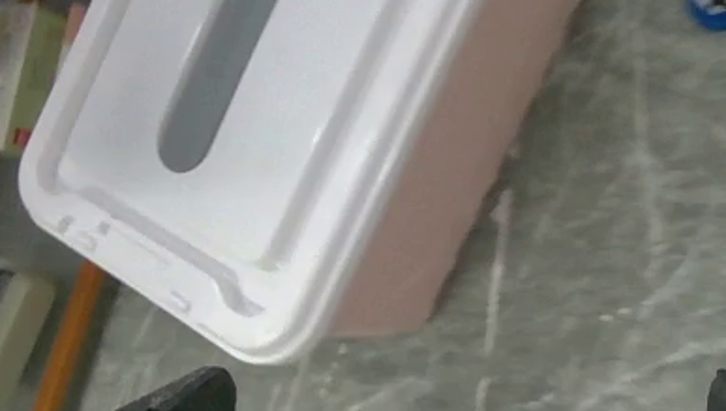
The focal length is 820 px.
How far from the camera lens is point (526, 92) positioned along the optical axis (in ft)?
1.593

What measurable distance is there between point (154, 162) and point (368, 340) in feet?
0.577

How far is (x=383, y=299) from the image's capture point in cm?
44.7

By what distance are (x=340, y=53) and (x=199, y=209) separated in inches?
3.88

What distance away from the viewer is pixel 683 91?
0.441 m

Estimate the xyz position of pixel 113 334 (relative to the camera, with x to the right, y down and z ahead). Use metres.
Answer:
(-0.181, 0.097, 0.633)

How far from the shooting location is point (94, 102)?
45.1 cm

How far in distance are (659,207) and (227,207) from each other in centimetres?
22.8

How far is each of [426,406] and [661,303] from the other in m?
0.153

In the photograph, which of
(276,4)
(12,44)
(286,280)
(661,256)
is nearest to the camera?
(286,280)

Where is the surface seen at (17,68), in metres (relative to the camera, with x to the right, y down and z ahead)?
(-0.252, -0.099, 0.670)

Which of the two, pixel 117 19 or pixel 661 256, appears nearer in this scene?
pixel 661 256

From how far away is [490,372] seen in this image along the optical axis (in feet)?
1.523

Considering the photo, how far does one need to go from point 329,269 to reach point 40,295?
0.355 meters

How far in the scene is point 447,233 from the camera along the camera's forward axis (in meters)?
0.475

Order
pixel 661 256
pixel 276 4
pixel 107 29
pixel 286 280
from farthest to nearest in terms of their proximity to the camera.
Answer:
pixel 107 29
pixel 661 256
pixel 276 4
pixel 286 280

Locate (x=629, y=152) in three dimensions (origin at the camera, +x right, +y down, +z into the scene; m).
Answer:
(0.151, -0.030, 0.449)

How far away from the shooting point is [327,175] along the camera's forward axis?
368mm

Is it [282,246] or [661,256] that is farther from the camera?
[661,256]

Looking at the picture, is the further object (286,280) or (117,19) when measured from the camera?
(117,19)

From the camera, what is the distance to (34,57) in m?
0.673

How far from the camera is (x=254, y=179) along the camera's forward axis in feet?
1.257

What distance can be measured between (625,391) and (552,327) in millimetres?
56
